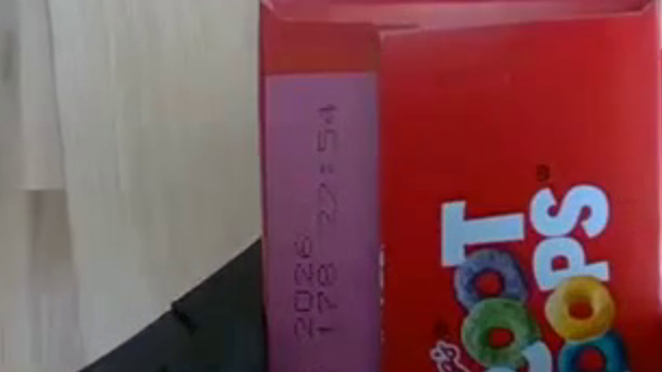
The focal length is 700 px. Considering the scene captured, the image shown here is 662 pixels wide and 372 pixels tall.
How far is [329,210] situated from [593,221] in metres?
0.027

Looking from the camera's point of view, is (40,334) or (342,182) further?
(40,334)

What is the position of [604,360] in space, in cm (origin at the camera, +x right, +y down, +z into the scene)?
(2.8, 1.8, 7.1)

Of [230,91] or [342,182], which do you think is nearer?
[342,182]

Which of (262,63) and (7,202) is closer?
(262,63)

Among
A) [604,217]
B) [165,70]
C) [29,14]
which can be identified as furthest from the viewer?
[29,14]

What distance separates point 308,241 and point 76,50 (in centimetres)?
14.3

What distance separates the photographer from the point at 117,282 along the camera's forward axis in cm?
19.9

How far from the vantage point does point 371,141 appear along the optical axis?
7.2 centimetres

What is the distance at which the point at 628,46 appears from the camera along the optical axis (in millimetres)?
68

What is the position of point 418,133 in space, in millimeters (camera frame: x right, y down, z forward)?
(9, -5, 70)

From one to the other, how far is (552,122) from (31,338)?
0.216 meters

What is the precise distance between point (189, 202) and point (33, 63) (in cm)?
7.9

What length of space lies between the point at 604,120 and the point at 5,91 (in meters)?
0.211

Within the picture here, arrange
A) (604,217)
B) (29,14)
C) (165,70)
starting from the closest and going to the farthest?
(604,217) → (165,70) → (29,14)

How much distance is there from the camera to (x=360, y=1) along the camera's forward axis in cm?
7.2

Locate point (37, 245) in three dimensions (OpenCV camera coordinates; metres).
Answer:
(-0.095, 0.019, 0.238)

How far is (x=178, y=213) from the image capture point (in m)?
0.201

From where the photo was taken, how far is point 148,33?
7.68 inches

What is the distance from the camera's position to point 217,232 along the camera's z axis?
203mm

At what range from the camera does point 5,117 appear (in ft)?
0.763

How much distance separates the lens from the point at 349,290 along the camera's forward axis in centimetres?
7.3
